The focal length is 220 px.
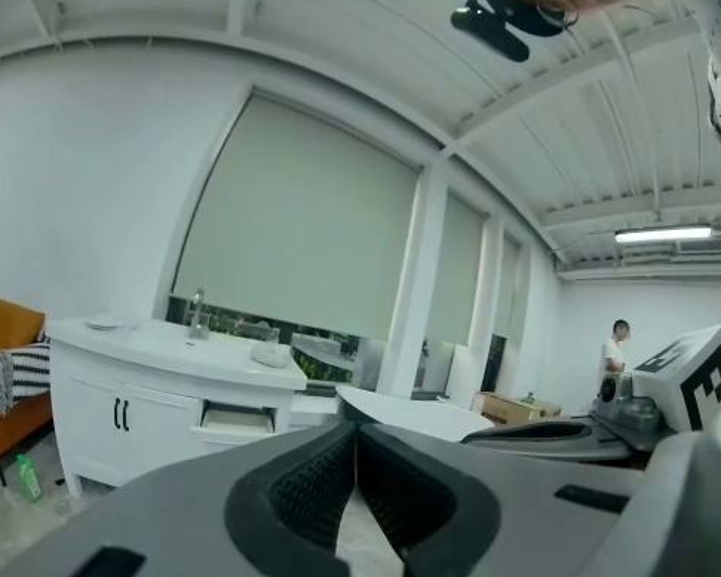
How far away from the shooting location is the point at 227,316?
1767 millimetres

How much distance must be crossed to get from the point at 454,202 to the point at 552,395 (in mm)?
3734

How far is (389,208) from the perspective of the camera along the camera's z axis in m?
1.768

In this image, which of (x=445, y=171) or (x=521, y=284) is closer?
(x=445, y=171)

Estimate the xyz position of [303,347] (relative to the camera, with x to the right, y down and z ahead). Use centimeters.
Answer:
(-55.2, 56.9, 205.0)

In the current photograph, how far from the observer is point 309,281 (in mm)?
1456

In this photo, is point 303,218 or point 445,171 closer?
point 303,218

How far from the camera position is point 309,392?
4.967ft

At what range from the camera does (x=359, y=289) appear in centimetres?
162.1

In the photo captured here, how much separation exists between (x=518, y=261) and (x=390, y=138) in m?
2.292

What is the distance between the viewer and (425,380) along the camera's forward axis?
212.7cm

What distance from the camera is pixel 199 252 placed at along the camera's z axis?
1.155 m

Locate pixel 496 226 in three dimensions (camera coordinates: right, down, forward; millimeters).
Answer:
(1491, -712, 2241)

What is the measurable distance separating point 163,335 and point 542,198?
3581mm

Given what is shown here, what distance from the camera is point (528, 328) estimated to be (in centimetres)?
246.7

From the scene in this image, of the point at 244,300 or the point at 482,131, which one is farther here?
the point at 482,131

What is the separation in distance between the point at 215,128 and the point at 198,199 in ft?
1.463
